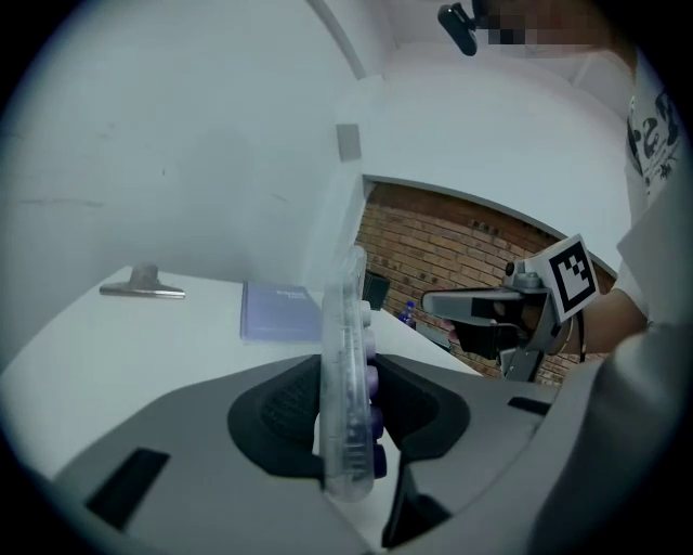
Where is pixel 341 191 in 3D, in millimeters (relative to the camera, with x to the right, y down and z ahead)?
(-36, -583, 1043)

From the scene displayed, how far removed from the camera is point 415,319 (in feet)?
3.630

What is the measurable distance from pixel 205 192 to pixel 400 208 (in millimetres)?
1145

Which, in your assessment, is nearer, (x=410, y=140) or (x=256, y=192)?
(x=256, y=192)

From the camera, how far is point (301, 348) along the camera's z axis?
28.4cm

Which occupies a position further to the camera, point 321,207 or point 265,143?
point 321,207

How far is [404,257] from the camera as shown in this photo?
1.127 metres

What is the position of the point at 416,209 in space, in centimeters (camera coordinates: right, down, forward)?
(49.5, -47.9, 107.2)

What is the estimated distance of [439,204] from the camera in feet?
3.291

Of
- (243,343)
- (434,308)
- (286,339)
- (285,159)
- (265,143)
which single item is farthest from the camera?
(285,159)

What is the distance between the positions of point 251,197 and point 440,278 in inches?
46.77

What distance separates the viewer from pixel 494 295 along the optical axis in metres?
0.135

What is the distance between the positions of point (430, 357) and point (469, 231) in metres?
0.963

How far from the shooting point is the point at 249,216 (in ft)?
2.145

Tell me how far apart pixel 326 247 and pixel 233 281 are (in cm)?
61.9

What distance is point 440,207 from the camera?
100.3 centimetres

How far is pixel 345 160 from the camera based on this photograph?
1018 mm
